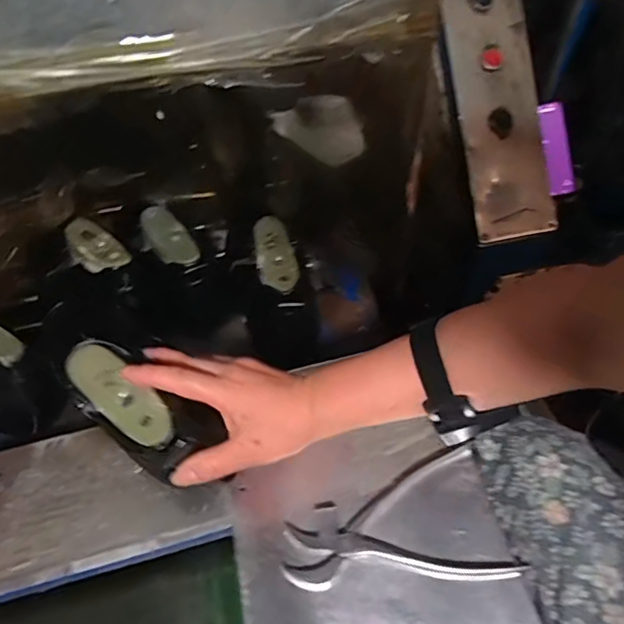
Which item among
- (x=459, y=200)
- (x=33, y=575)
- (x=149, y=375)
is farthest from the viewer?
(x=459, y=200)

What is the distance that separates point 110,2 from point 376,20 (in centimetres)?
18.3

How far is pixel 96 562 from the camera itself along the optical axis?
0.480 meters

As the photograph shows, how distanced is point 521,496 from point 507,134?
0.569 m

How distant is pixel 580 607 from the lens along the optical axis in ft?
1.315

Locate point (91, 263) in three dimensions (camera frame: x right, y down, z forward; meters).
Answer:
(-0.247, -0.056, 0.610)

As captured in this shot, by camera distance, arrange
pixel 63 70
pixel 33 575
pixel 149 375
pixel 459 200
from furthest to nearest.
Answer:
pixel 459 200
pixel 33 575
pixel 149 375
pixel 63 70

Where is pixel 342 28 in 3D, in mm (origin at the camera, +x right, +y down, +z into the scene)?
(23, -207, 378)

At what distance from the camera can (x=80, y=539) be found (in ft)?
1.605

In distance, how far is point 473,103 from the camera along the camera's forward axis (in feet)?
2.548

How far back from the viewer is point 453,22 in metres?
0.752

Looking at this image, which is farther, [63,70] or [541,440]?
[541,440]

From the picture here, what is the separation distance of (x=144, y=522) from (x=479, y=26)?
0.778 m

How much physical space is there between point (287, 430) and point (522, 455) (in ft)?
0.665

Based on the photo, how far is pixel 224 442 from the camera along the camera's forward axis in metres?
0.420

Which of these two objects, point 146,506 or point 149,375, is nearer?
point 149,375

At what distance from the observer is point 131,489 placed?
1.655ft

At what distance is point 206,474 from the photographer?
41.7 centimetres

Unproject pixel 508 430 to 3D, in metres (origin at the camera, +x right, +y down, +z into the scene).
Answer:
(0.175, 0.105, 0.475)

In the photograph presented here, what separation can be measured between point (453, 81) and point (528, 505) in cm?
60.1

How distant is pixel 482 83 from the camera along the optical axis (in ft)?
2.547

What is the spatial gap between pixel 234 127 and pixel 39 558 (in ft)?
1.967

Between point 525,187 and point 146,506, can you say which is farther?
point 525,187
